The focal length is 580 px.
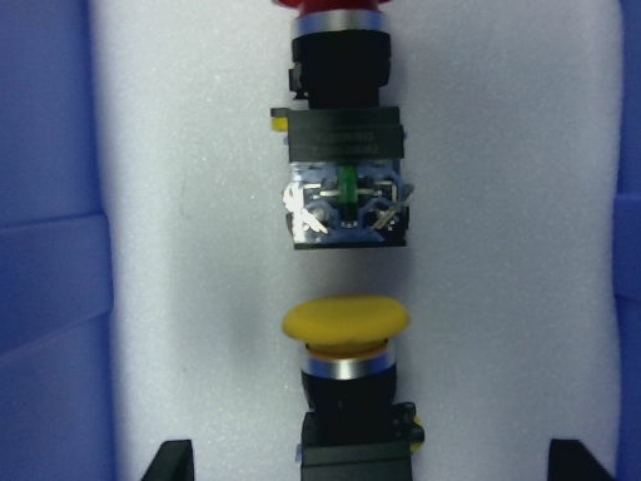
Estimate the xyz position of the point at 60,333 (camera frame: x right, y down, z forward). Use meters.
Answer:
(-0.074, 0.027, 0.167)

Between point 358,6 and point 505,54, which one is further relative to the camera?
point 505,54

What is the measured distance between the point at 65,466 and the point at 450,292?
0.129m

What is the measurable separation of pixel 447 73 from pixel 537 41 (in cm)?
3.0

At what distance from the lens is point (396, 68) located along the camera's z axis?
0.188 meters

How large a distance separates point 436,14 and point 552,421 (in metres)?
0.141

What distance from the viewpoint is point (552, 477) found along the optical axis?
0.141 metres

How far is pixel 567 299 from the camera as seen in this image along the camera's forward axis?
7.55 inches

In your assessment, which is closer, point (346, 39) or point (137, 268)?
point (346, 39)

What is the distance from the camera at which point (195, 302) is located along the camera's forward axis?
197 mm

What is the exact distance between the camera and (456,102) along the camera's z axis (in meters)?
0.188

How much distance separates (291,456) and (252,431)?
16 millimetres

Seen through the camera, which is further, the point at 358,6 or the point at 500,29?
the point at 500,29

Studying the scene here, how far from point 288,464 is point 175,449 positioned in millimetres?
70

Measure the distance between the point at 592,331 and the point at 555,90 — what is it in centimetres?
8.0

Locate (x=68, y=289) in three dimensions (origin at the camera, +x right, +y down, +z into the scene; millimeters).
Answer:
(-73, 14, 170)

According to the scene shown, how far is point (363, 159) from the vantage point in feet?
0.526

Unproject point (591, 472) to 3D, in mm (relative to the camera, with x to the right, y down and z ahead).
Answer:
(59, 50, 124)

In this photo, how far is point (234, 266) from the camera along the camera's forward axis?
195 millimetres

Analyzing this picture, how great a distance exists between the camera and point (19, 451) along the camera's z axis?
14.8 cm

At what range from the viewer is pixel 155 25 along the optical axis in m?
0.190
